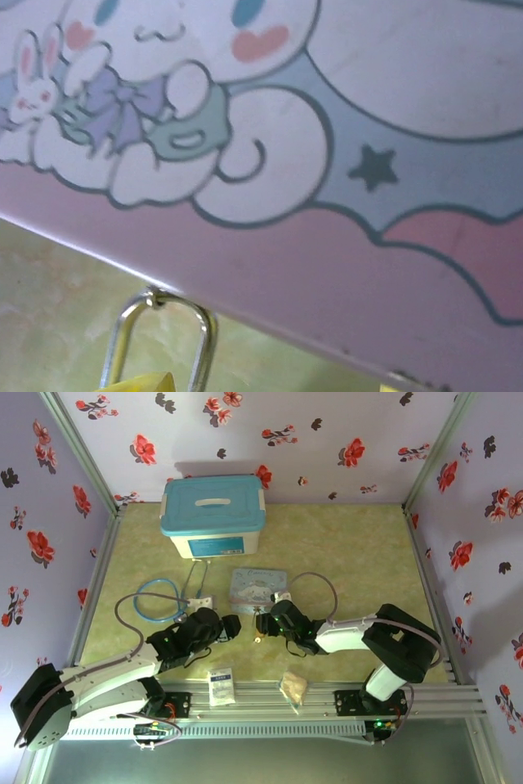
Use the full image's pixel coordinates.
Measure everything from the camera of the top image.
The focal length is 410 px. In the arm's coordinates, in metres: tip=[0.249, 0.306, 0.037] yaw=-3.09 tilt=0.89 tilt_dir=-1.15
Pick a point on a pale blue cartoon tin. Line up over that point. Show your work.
Pale blue cartoon tin: pixel (351, 137)
Going straight down, the gripper lands at: (313, 388)
Gap right in the picture ≈ 0.032 m
Gap up in the picture ≈ 0.031 m
Picture right, in the arm's axes = (cos(yaw), sin(yaw)) = (cos(-3.09), sin(-3.09)) = (-0.999, -0.052)
Picture up, in the arm's axes = (-sin(yaw), cos(yaw)) = (0.052, -0.999)
Move = gap right * picture right + gap up * picture up = 0.032 * (-0.999, -0.052) + 0.031 * (0.052, -0.999) = (-0.030, -0.033) m
New position = tip + move = (0.249, 0.306) + (-0.030, -0.033) = (0.219, 0.273) m
Distance to move = sqrt((-0.030)^2 + (-0.033)^2) = 0.045 m
Lined up to begin with (within 0.02 m)? 0.045 >= 0.02, so no
